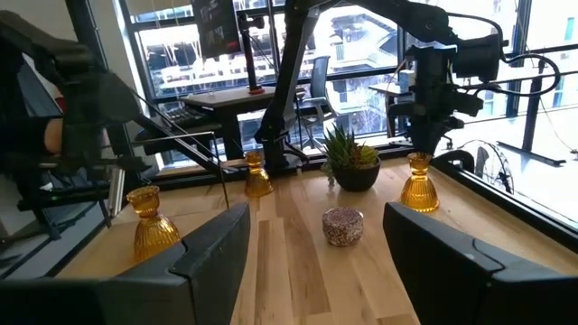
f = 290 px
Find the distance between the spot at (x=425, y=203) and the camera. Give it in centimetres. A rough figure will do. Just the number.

51

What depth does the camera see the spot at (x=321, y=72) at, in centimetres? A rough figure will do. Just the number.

355

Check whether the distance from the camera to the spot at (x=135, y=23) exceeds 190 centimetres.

Yep

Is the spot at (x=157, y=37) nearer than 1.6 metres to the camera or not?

Nope

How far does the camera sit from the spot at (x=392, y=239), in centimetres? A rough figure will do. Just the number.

10

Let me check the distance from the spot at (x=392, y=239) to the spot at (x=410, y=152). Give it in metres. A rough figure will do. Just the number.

0.73

